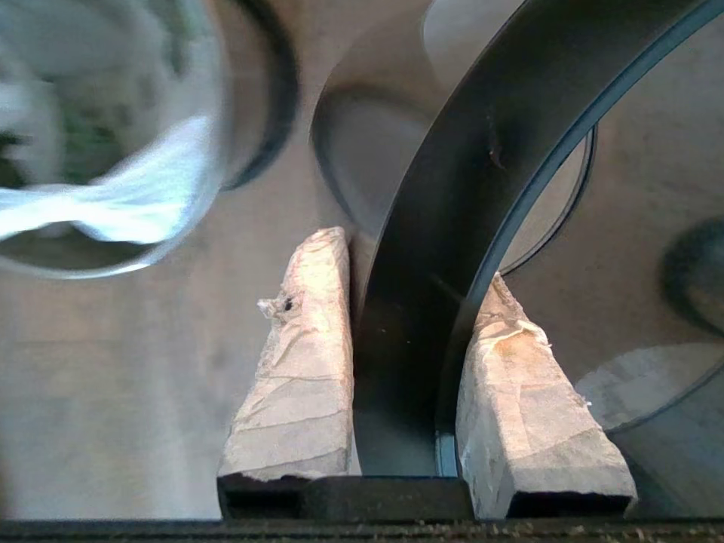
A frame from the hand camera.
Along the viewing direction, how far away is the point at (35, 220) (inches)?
Roughly 8.9 inches.

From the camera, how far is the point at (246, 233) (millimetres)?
Roughly 606 millimetres.

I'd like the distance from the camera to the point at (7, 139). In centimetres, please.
Roughly 29.9 centimetres.

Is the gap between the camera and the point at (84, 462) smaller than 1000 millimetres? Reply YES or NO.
YES.

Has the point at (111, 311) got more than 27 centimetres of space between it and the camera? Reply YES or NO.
YES.

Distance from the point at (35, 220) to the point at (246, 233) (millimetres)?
Roughly 380 millimetres.

